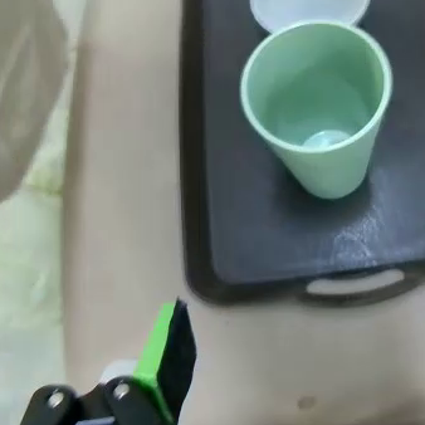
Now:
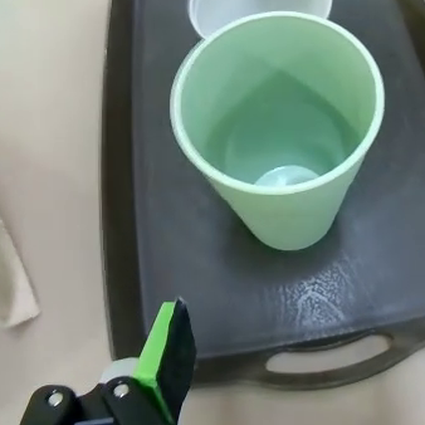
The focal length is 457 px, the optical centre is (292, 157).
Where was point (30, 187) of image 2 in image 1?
[118, 145]
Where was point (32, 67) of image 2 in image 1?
[115, 44]
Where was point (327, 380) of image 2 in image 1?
[351, 300]
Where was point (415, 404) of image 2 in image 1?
[423, 329]
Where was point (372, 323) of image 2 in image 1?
[392, 260]
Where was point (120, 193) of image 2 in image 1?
[194, 149]
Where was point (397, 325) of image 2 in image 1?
[412, 262]
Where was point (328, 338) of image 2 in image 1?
[356, 270]
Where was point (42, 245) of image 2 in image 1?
[127, 192]
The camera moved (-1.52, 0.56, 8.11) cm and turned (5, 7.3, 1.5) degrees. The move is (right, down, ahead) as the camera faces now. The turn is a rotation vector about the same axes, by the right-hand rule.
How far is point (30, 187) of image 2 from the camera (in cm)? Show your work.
In image 1: (118, 145)
Lens distortion: too large to triangulate
Depth ≈ 34.7 cm
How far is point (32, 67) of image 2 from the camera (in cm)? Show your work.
In image 1: (115, 44)
Lens distortion: too large to triangulate
Depth ≈ 39.8 cm
